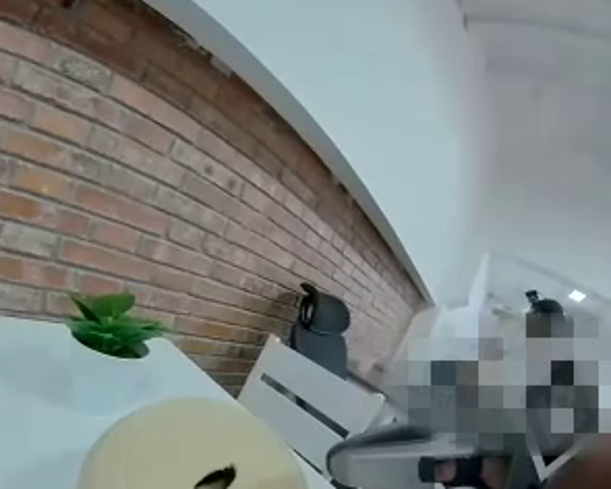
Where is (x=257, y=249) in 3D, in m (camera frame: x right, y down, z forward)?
(-0.147, 0.013, 1.005)

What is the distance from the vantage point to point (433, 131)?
1598 millimetres

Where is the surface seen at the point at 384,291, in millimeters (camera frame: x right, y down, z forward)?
(488, 270, 2003)

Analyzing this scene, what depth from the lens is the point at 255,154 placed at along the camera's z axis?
920 millimetres

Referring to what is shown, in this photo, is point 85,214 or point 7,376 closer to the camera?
point 7,376

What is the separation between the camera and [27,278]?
1.523 ft

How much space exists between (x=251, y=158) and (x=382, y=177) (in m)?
0.556

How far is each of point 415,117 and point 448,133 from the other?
49.2 centimetres

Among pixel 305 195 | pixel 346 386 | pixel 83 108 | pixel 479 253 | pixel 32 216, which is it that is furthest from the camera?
pixel 479 253

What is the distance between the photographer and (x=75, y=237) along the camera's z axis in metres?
0.544

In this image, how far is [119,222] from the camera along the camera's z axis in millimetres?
623

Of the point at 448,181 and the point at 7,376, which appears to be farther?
the point at 448,181

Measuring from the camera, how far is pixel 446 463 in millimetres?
181

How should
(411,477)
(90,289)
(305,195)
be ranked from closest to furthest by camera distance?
(411,477), (90,289), (305,195)

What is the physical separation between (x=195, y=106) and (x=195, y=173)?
0.158 meters

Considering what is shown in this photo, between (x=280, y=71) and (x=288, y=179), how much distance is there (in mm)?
361

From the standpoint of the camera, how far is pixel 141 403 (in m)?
0.385

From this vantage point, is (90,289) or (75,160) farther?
(90,289)

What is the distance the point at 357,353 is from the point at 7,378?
75.21 inches

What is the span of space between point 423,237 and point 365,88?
0.995 m

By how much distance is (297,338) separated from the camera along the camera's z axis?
0.950 m

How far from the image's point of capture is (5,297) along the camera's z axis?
425 millimetres

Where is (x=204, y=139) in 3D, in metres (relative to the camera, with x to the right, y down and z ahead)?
(-0.234, -0.268, 0.773)
